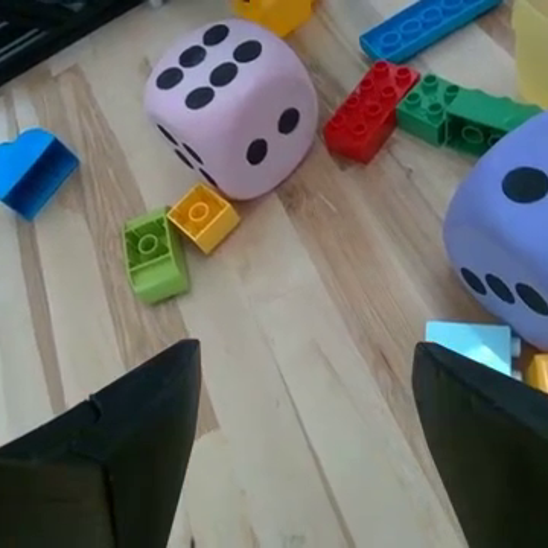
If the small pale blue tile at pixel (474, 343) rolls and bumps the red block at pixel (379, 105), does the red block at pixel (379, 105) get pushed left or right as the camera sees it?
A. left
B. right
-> A.
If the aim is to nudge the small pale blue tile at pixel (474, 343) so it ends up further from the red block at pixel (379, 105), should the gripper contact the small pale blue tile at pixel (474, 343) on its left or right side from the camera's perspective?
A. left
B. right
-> A.
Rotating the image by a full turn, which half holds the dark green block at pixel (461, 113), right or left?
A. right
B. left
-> A.
